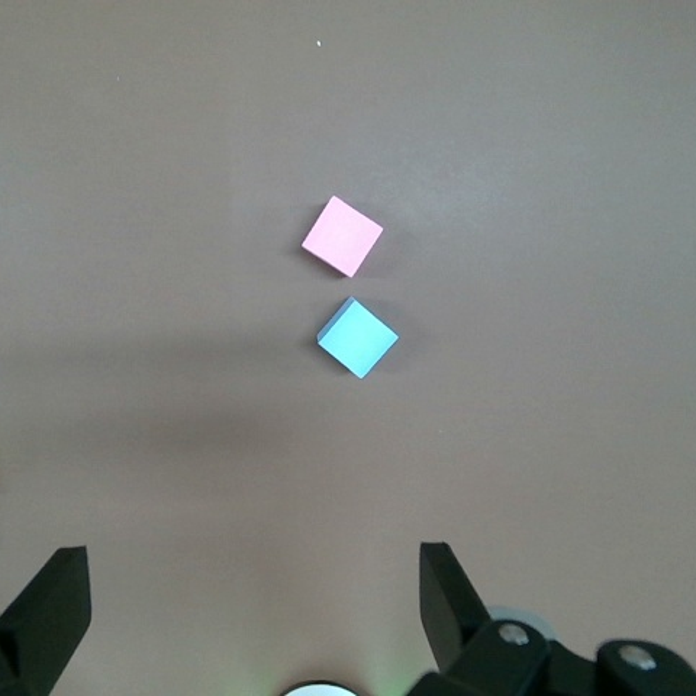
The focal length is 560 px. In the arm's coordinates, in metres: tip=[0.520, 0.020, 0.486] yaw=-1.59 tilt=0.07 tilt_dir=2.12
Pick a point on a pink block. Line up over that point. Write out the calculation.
Pink block: pixel (341, 238)
Spot straight below the gripper: (302, 337)
Offset right in the picture ≈ 0.042 m
Offset up in the picture ≈ 0.109 m
Picture right, in the arm's axes = (cos(yaw), sin(yaw)) = (cos(-1.59), sin(-1.59)) = (-0.019, -1.000)
Picture up, in the arm's axes = (-sin(yaw), cos(yaw)) = (1.000, -0.019)
Move = offset right × picture right + offset up × picture up = 0.042 × (-0.019, -1.000) + 0.109 × (1.000, -0.019) = (0.108, -0.044) m
Target = tip + move = (0.520, 0.020) + (0.108, -0.044) = (0.628, -0.024) m
Length of the move = √(0.108² + (-0.044)²) = 0.117 m
Already lined up (within 0.02 m)? 0.117 ≥ 0.02, so no
